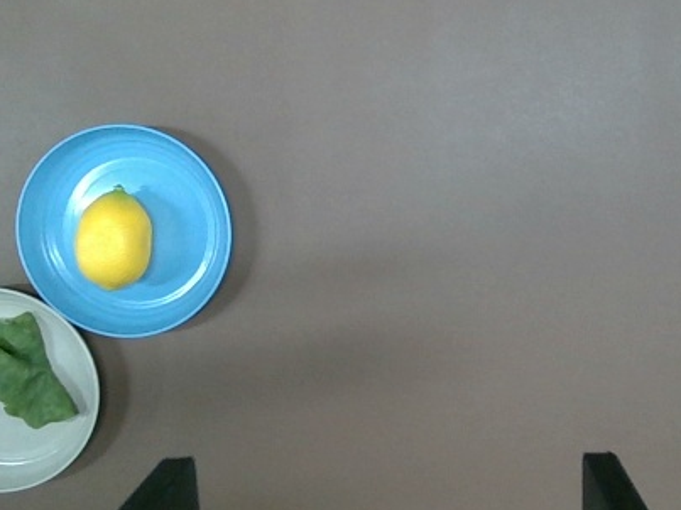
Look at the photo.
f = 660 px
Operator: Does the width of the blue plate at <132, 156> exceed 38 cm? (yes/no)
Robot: no
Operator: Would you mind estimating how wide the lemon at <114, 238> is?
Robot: 7.4 cm
